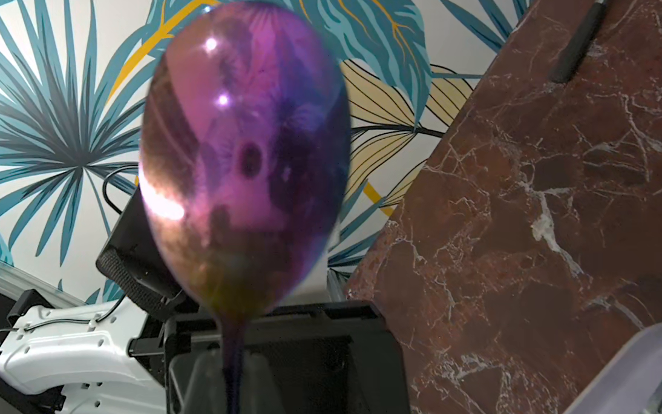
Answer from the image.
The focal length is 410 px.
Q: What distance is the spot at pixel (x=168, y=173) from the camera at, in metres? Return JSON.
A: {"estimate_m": 0.071}
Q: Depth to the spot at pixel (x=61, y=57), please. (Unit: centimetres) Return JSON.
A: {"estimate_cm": 52.0}
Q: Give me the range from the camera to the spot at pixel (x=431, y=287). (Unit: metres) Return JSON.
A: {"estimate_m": 0.529}
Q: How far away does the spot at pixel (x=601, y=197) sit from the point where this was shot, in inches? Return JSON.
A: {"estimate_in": 15.9}
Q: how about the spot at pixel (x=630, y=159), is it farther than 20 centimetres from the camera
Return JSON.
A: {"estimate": true}
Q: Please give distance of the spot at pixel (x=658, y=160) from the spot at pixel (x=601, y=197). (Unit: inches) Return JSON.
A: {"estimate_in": 1.8}
